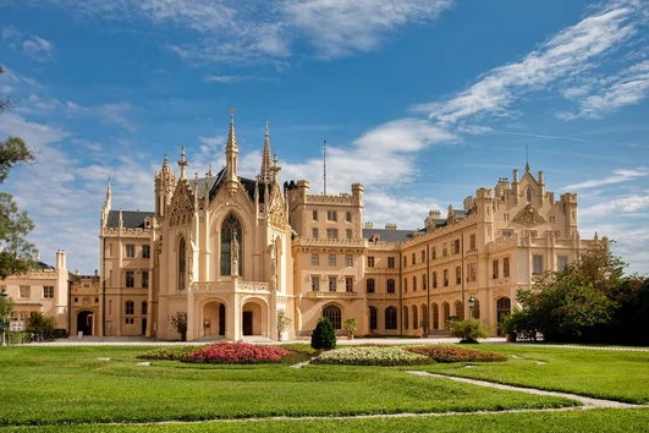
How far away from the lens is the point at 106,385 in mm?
19981

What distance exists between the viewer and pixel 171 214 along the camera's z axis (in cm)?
6022

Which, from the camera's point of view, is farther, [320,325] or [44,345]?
[44,345]

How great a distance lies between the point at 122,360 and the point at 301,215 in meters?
40.9

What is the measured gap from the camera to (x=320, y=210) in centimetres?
7195

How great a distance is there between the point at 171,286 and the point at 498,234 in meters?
28.5

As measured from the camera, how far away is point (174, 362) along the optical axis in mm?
29535

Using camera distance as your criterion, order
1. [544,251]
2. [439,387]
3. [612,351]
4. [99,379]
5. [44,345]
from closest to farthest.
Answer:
[439,387] → [99,379] → [612,351] → [44,345] → [544,251]

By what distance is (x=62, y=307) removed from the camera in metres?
75.7

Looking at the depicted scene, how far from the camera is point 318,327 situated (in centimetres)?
3412

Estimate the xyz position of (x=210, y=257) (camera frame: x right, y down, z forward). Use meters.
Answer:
(-9.52, 3.43, 57.97)

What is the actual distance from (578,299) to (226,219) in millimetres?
29127

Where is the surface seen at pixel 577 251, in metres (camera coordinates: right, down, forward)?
(20.80, 2.87, 56.56)

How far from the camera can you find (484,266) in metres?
60.1

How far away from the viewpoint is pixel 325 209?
72.1 meters

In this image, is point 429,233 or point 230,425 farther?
point 429,233

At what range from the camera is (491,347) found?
37.2m

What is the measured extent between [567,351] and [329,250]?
38.8 m

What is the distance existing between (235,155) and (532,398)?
45.6m

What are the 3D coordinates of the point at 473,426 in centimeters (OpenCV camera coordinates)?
(279, 393, 1292)

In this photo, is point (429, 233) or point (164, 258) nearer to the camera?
point (164, 258)

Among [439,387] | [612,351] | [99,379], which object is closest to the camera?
[439,387]

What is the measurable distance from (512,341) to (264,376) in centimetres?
2747
